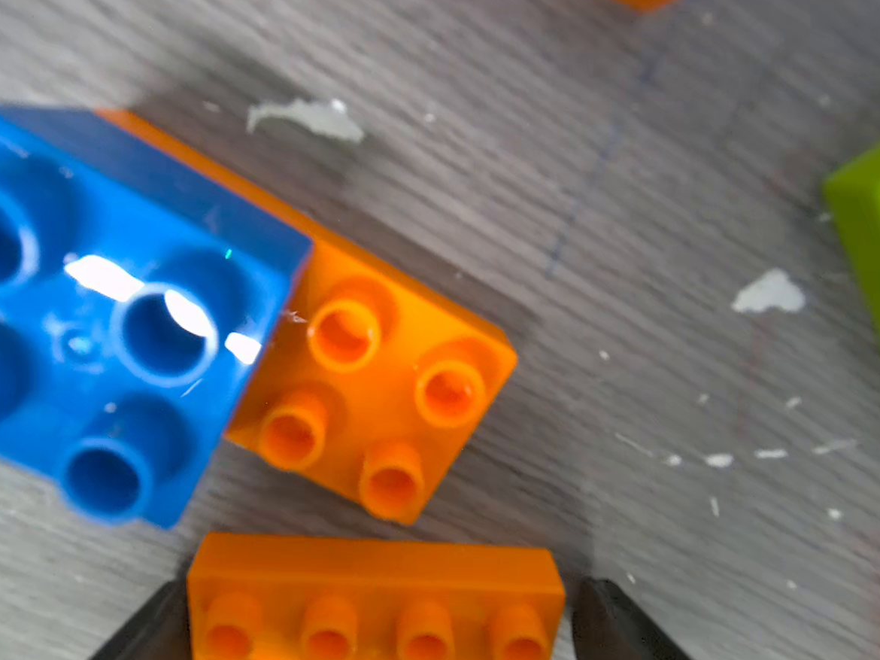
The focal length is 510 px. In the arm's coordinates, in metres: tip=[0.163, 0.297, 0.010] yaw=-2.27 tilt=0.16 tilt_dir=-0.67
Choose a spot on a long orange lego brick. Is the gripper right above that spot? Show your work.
Long orange lego brick: pixel (337, 633)
Going straight down, the gripper lands at: (407, 603)
Gap right in the picture ~ -0.012 m
Gap up in the picture ~ 0.005 m (as if seen from straight overhead; perspective puts the point's pixel below the landing spot)
Picture right, in the arm's axes = (cos(yaw), sin(yaw)) = (cos(-2.27), sin(-2.27)) = (-0.644, -0.765)
Picture up, in the arm's axes = (-sin(yaw), cos(yaw)) = (0.765, -0.644)
Move = gap right * picture right + gap up * picture up = -0.012 * (-0.644, -0.765) + 0.005 * (0.765, -0.644) = (0.012, 0.006) m
Goal = tip + move = (0.163, 0.297) + (0.012, 0.006) = (0.175, 0.303) m
Length of the move = sqrt(0.012**2 + 0.006**2) = 0.013 m
Lined up (within 0.02 m)? 0.013 < 0.02, so yes
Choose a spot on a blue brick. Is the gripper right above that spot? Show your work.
Blue brick: pixel (106, 278)
Going straight down, the gripper lands at: (407, 603)
Gap right in the picture ~ -0.029 m
Gap up in the picture ~ 0.064 m
Picture right, in the arm's axes = (cos(yaw), sin(yaw)) = (cos(-2.27), sin(-2.27)) = (-0.644, -0.765)
Picture up, in the arm's axes = (-sin(yaw), cos(yaw)) = (0.765, -0.644)
Move = gap right * picture right + gap up * picture up = -0.029 * (-0.644, -0.765) + 0.064 * (0.765, -0.644) = (0.068, -0.019) m
Goal = tip + move = (0.163, 0.297) + (0.068, -0.019) = (0.231, 0.278) m
Length of the move = sqrt(0.068**2 + (-0.019)**2) = 0.071 m
Lined up (within 0.02 m)? 0.071 >= 0.02, so no
